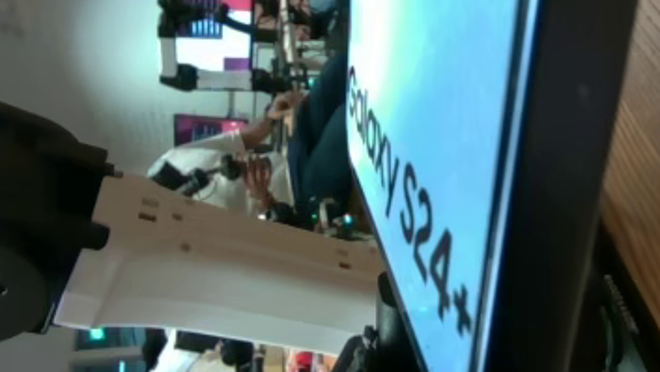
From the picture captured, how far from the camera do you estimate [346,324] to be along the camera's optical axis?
330 mm

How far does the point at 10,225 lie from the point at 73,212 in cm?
2.9

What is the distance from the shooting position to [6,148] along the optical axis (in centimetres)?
28.3

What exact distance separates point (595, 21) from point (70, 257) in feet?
0.896

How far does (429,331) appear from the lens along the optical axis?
62 millimetres

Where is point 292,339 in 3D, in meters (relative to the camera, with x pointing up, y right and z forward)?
(-0.080, -0.018, 0.331)

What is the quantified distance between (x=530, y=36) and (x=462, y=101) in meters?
0.013

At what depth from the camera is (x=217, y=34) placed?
140.90 inches

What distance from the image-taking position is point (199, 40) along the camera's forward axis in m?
3.600

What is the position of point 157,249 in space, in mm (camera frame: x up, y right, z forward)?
(-28, -76, 290)

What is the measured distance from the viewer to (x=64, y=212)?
0.917 feet

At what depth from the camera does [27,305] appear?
0.891ft

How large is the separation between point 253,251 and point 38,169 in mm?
102

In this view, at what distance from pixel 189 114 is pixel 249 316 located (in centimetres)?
413.4

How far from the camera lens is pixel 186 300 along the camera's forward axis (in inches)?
12.00

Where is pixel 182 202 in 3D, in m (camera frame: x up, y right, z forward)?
(-0.008, -0.072, 0.320)

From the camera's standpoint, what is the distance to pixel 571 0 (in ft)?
0.115

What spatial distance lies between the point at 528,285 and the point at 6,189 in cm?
26.9
